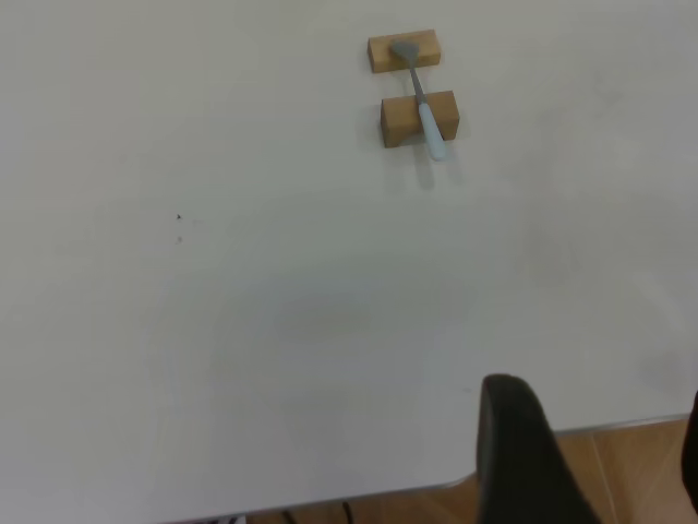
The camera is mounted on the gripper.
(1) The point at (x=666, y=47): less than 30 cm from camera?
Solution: No.
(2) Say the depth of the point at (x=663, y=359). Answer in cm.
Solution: 48.2 cm.
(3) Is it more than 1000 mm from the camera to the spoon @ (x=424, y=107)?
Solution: No.
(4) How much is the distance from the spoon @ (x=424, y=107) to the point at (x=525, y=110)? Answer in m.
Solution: 0.101 m.
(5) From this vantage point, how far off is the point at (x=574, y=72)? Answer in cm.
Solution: 60.2 cm.
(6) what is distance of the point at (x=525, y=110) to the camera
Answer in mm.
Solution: 583 mm.
